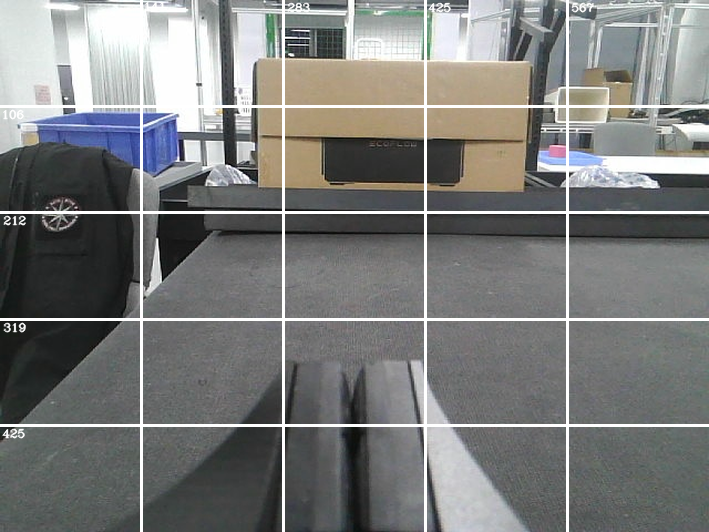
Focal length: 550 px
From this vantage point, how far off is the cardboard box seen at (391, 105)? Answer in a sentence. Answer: The range from the camera to the cardboard box seen at (391, 105) is 0.942 m.
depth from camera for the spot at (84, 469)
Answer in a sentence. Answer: Relative to the camera, the spot at (84, 469) sits at a depth of 0.359 m.
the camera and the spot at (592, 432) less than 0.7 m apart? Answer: yes
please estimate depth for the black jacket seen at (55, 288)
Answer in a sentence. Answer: The camera is separated from the black jacket seen at (55, 288) by 1.023 m.
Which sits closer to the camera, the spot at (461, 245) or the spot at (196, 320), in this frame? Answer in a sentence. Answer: Measured from the camera, the closer of the spot at (461, 245) and the spot at (196, 320) is the spot at (196, 320).
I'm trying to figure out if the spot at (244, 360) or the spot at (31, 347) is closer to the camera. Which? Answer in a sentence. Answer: Between the spot at (244, 360) and the spot at (31, 347), the one that comes first in depth is the spot at (244, 360).
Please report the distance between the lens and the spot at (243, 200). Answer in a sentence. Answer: Looking through the camera, the spot at (243, 200) is about 0.923 m away.
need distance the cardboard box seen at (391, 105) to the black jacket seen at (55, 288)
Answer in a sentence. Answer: The Euclidean distance from the cardboard box seen at (391, 105) to the black jacket seen at (55, 288) measures 0.692 m.
